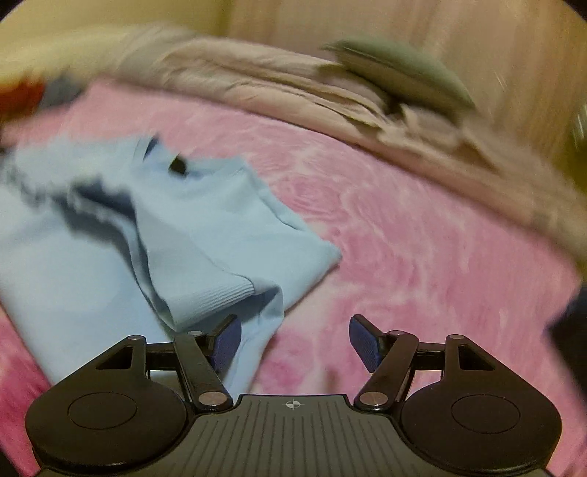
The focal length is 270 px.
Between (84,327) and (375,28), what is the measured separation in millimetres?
1795

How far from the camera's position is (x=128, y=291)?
0.191m

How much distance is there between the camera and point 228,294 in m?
0.160

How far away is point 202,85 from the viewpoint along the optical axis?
2.126ft

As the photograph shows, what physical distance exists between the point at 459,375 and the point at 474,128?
29.12 inches

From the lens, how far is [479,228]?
1.656 feet

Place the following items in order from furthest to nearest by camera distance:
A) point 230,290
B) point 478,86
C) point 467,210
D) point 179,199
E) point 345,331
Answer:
point 478,86 → point 467,210 → point 179,199 → point 345,331 → point 230,290

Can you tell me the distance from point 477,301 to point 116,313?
0.403 metres

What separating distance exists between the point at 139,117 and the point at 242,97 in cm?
27.9

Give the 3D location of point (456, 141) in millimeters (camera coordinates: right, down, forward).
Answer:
(379, -264, 521)

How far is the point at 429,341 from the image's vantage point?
0.763ft

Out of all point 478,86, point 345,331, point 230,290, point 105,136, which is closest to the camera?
point 230,290

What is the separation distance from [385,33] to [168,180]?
62.05 inches

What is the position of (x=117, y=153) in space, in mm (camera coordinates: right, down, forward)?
(-259, -147, 323)

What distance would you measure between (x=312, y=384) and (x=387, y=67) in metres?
0.670

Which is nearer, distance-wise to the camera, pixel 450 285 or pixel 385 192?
pixel 450 285

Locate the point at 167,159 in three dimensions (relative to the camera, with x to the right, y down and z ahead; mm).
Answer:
(-184, -137, 351)

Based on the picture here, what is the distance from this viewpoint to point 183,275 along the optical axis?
16.3 cm

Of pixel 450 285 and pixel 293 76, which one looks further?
pixel 293 76

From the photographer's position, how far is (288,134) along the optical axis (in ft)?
1.941

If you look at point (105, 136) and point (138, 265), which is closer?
point (138, 265)

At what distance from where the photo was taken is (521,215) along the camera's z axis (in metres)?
0.517

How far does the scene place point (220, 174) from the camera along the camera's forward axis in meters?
0.362
